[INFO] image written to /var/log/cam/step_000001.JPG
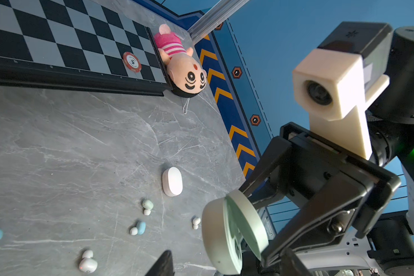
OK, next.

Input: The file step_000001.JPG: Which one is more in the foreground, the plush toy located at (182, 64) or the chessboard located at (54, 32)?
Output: the chessboard
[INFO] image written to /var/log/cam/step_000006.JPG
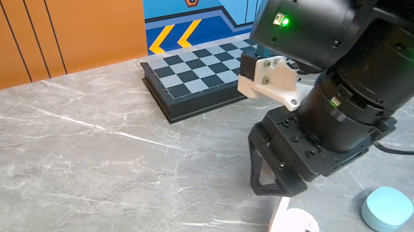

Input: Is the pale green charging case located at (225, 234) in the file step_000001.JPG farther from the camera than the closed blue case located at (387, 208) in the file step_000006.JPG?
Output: no
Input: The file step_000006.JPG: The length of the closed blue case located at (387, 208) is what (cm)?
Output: about 5.9 cm
